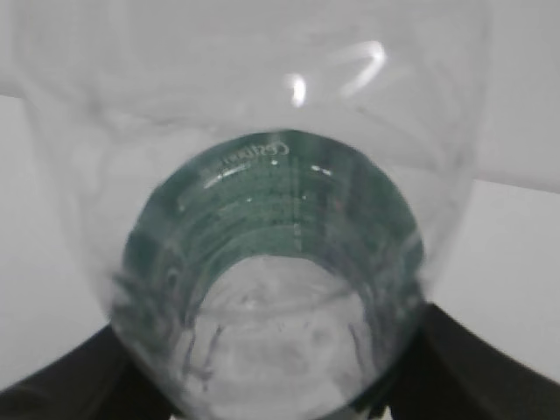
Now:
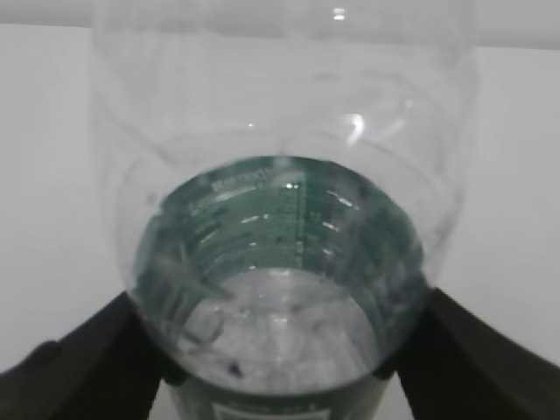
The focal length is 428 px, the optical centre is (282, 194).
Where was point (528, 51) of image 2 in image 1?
[501, 186]
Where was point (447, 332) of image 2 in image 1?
on the gripper
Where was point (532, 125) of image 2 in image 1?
[497, 257]
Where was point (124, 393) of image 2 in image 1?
on the gripper
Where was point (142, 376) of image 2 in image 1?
on the gripper
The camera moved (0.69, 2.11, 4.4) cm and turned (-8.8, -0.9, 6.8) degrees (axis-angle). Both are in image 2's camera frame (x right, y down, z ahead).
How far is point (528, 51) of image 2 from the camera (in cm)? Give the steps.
Same point in image 1: (501, 186)
Lens distortion: small
With the camera's turn undone = (501, 186) rotated by (8.8, 0.9, -6.8) degrees = (507, 92)
Shift in y = 92 - 51 = 41 px
Pixels from centre = 92 - 194 = -102 px
Depth = (focal length * move down - pixels from centre * move ahead) / shift = (428 * 2.11 - (-102) * 4.4) / 41 = (903.08 - (-448.8)) / 41 = 1351.88 / 41 = 33.0 cm
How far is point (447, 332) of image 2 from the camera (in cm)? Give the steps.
Same point in image 1: it moves with the camera, so can't triangulate
Estimated depth ~ 8.5 cm
